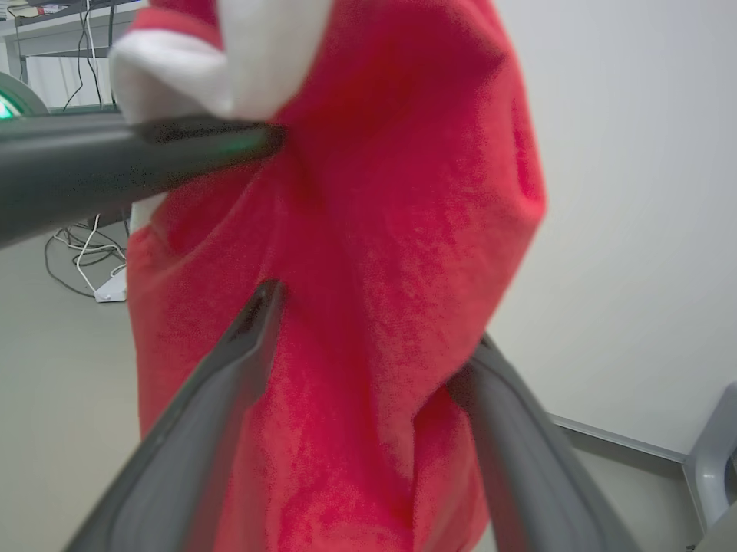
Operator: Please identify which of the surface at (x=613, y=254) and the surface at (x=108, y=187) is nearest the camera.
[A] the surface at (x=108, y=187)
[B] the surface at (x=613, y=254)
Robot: A
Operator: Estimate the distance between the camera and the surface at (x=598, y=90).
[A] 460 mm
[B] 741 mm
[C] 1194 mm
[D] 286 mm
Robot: A
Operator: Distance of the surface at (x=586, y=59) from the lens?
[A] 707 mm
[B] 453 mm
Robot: B
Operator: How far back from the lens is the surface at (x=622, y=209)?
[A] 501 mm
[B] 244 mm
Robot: A
